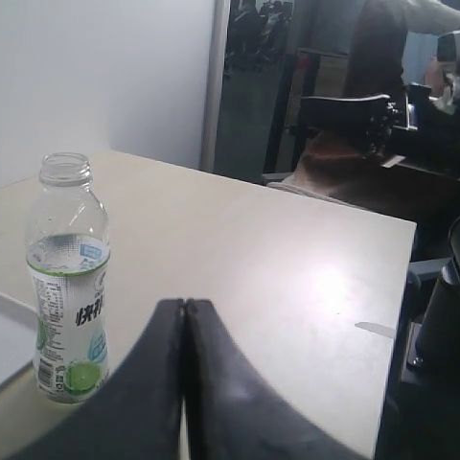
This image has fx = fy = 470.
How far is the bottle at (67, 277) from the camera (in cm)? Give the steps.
Real size ≈ 5.8 cm
Endpoints: (32, 277), (104, 277)
Size in pixels = 104 - 32 = 72 px
Depth = focal length · real size / size in pixels = 470 · 5.8 / 72 = 37.9 cm
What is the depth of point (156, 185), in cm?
98.2
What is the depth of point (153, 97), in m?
1.241
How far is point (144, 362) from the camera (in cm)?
8.5
